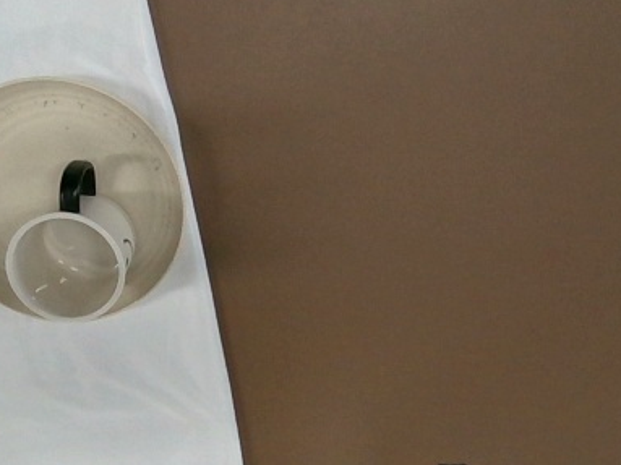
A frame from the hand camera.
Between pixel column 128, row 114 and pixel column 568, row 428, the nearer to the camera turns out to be pixel column 128, row 114.
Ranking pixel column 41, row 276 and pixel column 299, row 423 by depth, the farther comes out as pixel column 299, row 423.
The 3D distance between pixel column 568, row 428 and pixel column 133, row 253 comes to 50 cm.
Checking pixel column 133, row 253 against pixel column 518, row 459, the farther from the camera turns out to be pixel column 518, row 459.
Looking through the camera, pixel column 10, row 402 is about 64 cm away.
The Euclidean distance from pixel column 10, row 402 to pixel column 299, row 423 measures 30 cm.
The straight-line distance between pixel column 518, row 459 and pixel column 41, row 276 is 54 cm.
